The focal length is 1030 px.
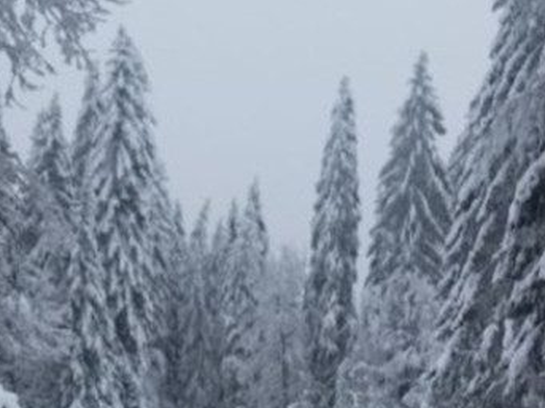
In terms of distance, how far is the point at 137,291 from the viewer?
38930mm

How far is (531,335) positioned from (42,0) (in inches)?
419

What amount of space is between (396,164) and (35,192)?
36.7 metres

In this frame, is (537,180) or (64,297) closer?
(537,180)

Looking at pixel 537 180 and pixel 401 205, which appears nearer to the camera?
pixel 537 180

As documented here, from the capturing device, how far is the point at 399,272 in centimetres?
4180

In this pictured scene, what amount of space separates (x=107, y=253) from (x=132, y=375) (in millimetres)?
4629

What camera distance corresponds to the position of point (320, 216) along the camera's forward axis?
48.6 metres

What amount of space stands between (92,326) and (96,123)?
8423mm

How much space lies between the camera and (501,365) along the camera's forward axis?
55.9 feet

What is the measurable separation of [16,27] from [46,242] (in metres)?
1.69

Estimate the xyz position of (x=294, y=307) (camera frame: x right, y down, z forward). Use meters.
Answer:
(1.17, 5.42, 54.03)

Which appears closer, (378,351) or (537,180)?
(537,180)

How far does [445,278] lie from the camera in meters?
30.5

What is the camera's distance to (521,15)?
791cm

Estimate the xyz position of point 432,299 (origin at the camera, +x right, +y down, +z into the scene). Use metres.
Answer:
(6.18, 3.67, 39.54)

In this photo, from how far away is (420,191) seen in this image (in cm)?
4311

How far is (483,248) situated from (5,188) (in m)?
12.6

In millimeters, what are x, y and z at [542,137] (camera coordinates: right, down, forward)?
(4196, -1037, 15918)

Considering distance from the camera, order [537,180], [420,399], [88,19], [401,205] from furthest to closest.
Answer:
[401,205], [420,399], [537,180], [88,19]

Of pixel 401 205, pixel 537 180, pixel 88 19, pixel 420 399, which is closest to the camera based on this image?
pixel 88 19

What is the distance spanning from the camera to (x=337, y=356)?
45865 mm

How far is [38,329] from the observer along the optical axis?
30541 mm
